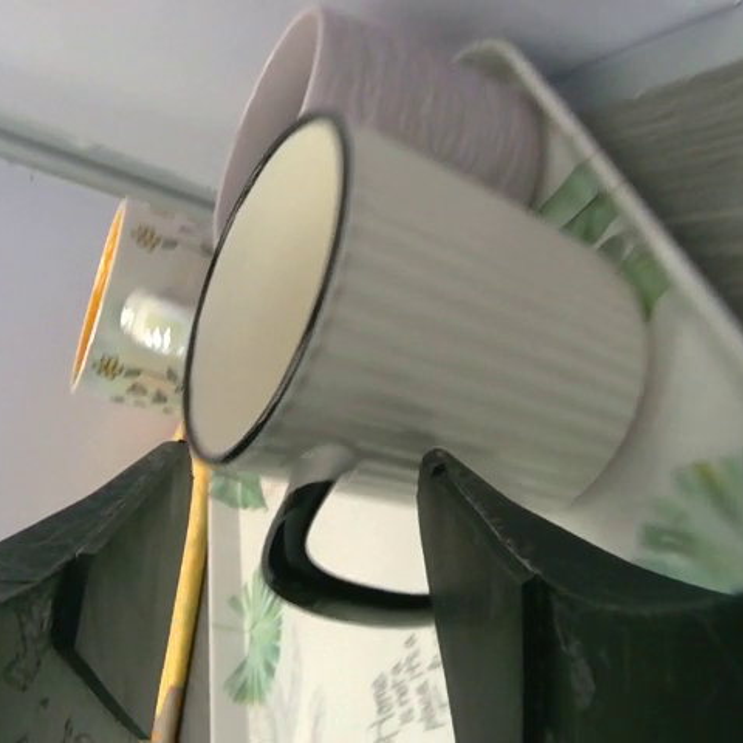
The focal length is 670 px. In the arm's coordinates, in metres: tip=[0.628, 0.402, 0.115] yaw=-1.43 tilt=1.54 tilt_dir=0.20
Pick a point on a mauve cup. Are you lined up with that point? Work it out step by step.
Mauve cup: pixel (349, 70)
Where the gripper would land, going straight down: (301, 460)
Offset right in the picture: about 0.027 m
Offset up in the picture: about 0.120 m
Picture right, in the arm's axes = (cos(yaw), sin(yaw)) = (cos(-1.43), sin(-1.43)) = (0.140, -0.990)
Picture up, in the arm's axes = (-sin(yaw), cos(yaw)) = (0.990, 0.140)
Move = offset right * picture right + offset up * picture up = 0.027 * (0.140, -0.990) + 0.120 * (0.990, 0.140) = (0.123, -0.010) m
New position = tip + move = (0.628, 0.402) + (0.123, -0.010) = (0.751, 0.392) m
Distance to move = sqrt(0.123^2 + (-0.010)^2) = 0.123 m
Lined up (within 0.02 m)? 0.123 >= 0.02, so no
